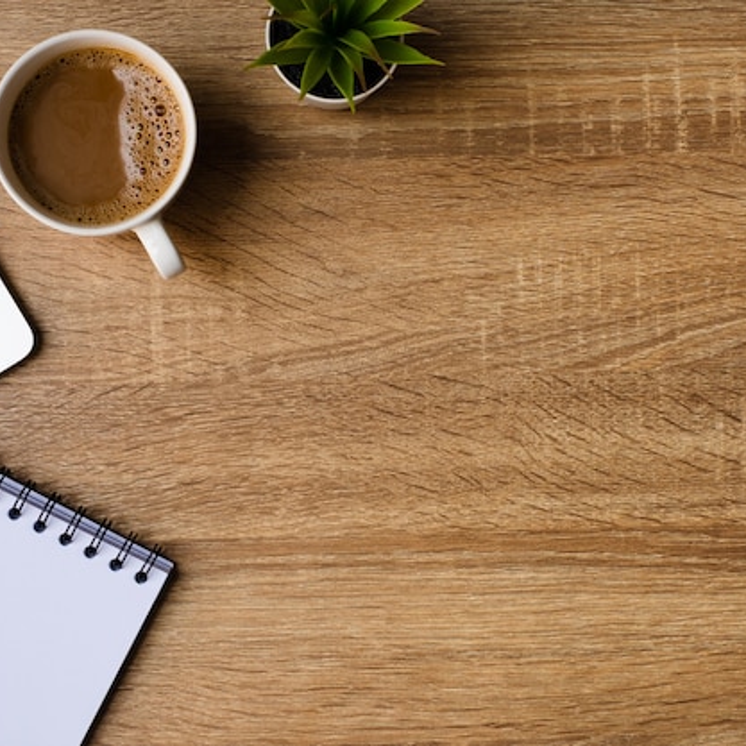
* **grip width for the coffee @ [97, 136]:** 76 mm.
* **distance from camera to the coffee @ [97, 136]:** 793 mm.
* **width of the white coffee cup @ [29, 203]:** 87 mm.
